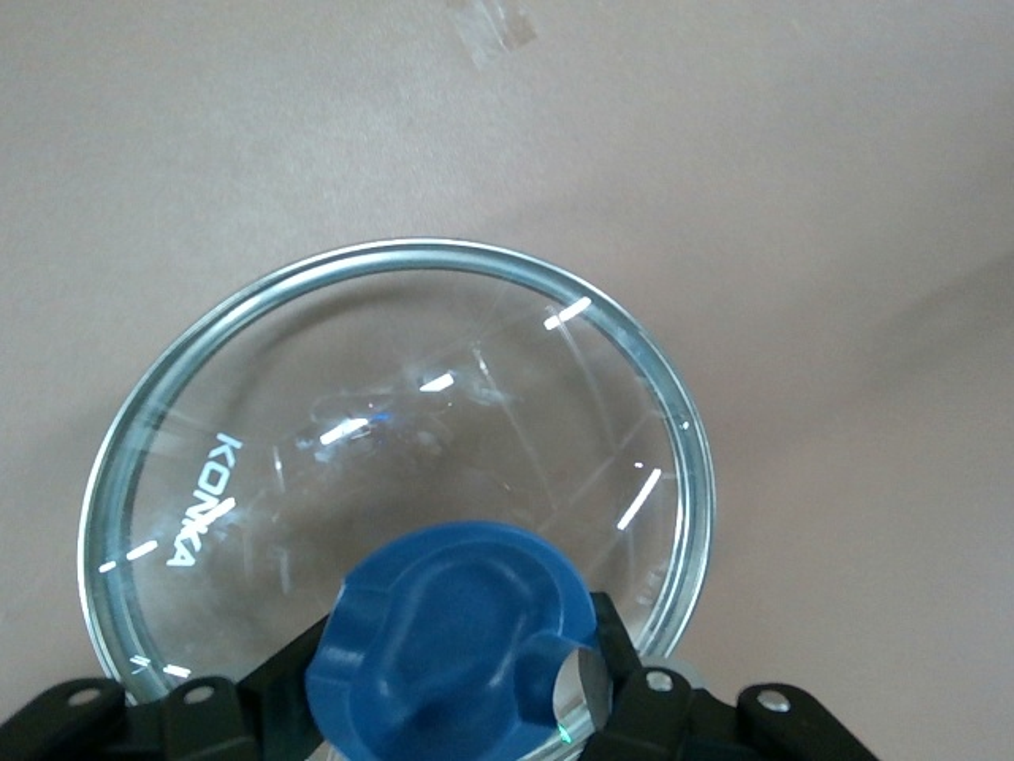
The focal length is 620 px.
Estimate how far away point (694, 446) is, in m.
0.20
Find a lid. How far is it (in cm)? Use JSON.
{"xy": [382, 392], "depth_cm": 18.5}
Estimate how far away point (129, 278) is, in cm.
19.2
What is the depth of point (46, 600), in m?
0.20
